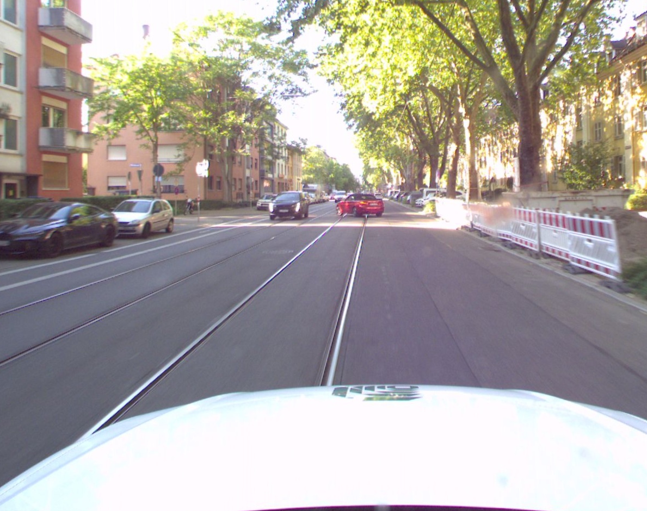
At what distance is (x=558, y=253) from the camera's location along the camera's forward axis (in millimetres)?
10948

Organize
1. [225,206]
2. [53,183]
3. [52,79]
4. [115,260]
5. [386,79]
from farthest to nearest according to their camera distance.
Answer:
[225,206] → [386,79] → [53,183] → [52,79] → [115,260]

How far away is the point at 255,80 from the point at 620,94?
27.6 meters

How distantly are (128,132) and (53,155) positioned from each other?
78.9 ft

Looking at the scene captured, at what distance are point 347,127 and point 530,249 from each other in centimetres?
5159

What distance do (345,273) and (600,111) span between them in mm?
37022

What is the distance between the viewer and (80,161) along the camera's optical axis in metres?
28.7

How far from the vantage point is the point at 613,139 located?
1432 inches

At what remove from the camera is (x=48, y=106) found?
25.8 metres

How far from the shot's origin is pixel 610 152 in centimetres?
3707

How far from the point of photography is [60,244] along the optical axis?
1501 cm

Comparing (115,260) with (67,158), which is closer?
(115,260)

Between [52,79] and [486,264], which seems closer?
[486,264]

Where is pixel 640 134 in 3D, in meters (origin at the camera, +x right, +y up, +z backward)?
(20.47, 7.73, -31.64)

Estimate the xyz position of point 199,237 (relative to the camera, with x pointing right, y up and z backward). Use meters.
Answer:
(-4.25, 0.72, -19.12)

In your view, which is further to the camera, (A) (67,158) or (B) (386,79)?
(B) (386,79)

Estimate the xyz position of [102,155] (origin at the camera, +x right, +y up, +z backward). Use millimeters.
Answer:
(-20150, 9343, -49846)

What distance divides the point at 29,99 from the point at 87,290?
19443 mm

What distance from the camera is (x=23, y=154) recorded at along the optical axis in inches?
953

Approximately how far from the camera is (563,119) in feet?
150

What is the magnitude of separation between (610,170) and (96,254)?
3598 centimetres

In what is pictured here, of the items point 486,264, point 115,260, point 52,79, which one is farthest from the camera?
point 52,79

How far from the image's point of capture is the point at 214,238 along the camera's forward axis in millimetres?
18231
